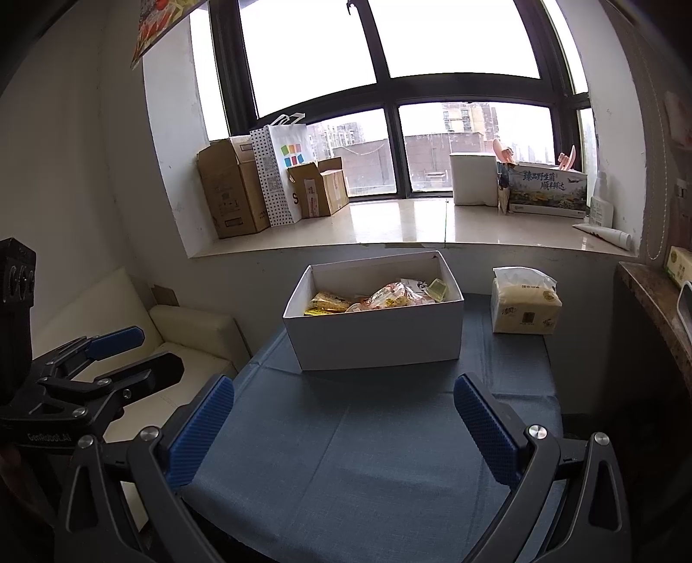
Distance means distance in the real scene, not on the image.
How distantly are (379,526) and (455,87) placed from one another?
1242 millimetres

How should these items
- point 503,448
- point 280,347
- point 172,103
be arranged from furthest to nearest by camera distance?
point 172,103, point 280,347, point 503,448

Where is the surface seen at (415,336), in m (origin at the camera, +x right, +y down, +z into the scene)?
(0.119, 0.058, 0.411)

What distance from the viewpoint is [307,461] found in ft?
1.051

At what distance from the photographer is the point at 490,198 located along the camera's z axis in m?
0.759

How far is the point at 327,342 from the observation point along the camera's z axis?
43.8 cm

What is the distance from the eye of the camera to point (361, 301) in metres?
0.580

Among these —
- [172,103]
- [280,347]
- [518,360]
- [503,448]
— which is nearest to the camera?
[503,448]

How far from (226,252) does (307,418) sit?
2.192 feet

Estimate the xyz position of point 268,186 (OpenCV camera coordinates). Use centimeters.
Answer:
(-27.5, -43.2, 92.5)

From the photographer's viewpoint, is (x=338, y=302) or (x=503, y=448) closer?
(x=503, y=448)

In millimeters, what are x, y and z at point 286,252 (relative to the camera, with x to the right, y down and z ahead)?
(-152, -133, 731)

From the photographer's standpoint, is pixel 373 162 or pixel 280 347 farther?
pixel 373 162

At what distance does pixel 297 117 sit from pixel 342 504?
1.185 metres

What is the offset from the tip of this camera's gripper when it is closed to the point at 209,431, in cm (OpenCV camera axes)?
(-5.2, 1.5, -4.4)

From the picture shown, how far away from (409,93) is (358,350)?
0.992m

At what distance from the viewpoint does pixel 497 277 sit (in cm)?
44.8

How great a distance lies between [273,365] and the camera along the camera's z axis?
509 millimetres

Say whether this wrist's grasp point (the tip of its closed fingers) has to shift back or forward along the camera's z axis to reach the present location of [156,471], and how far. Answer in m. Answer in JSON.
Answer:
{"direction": "back", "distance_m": 0.080}

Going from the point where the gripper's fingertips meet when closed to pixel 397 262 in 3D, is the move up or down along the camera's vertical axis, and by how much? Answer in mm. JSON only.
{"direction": "up", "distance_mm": 118}

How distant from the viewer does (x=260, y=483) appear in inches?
11.59

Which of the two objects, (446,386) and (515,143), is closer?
(446,386)

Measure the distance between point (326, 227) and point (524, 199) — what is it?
0.658 metres

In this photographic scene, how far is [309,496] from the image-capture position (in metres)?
0.272

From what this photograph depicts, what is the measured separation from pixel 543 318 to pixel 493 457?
46.1cm

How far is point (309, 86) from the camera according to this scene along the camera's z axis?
935mm

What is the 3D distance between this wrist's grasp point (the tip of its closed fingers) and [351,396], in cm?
30.6
